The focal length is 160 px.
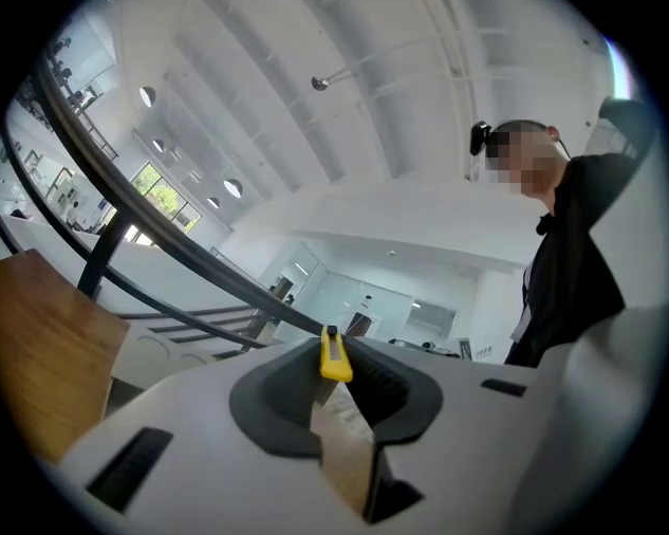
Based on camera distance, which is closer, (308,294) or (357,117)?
(357,117)

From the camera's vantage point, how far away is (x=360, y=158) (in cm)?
262.5

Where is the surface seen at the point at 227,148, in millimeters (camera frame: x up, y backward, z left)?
(3470, -3474, 3127)

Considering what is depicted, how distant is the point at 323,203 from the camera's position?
305.0 cm

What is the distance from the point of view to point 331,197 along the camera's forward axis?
3.067 meters

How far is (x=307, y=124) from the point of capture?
243.5cm

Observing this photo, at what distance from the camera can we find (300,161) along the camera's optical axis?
3.336 meters

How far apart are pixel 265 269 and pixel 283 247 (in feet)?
2.037

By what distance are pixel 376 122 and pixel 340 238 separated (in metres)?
1.822

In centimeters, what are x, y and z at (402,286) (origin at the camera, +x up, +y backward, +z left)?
(-42.0, -342.6, -152.0)

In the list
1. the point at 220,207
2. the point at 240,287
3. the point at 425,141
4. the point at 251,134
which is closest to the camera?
the point at 240,287

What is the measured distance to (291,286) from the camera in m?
2.480

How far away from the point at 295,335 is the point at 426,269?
11.706ft

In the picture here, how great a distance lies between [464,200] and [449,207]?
0.803 ft

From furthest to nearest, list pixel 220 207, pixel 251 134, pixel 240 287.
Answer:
pixel 220 207 > pixel 251 134 > pixel 240 287

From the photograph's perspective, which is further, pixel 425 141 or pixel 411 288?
pixel 411 288

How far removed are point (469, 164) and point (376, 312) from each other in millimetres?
3211

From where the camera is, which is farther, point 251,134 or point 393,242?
point 251,134

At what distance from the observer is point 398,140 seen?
196.8cm

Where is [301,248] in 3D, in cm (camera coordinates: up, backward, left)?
(48.8, -413.3, 86.3)

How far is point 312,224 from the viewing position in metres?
2.821

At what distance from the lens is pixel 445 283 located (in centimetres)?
297.7

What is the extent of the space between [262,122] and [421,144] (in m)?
3.351
